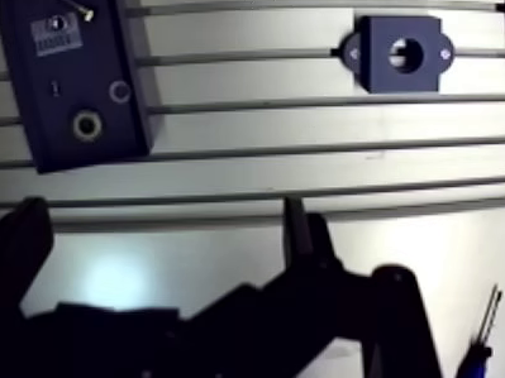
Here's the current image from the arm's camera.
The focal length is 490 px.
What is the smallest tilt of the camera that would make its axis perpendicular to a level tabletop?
23 deg
